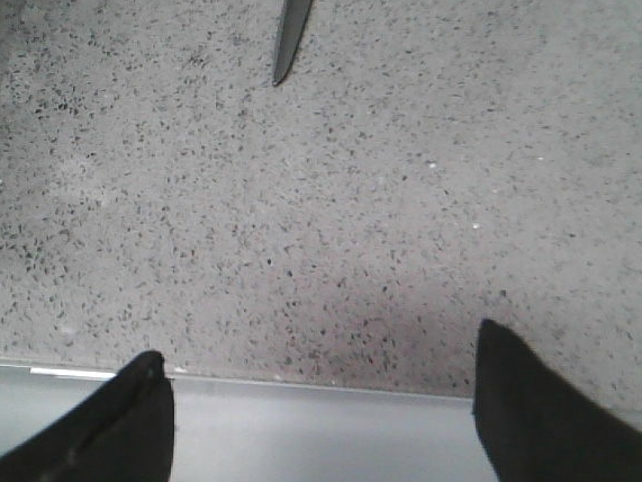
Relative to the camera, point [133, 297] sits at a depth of 227 mm.
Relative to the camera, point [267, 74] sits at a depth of 264 mm.
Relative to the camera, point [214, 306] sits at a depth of 230 mm.
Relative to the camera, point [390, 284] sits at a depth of 241 mm.
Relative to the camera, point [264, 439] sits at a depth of 225 mm.
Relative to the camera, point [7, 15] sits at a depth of 259 mm.
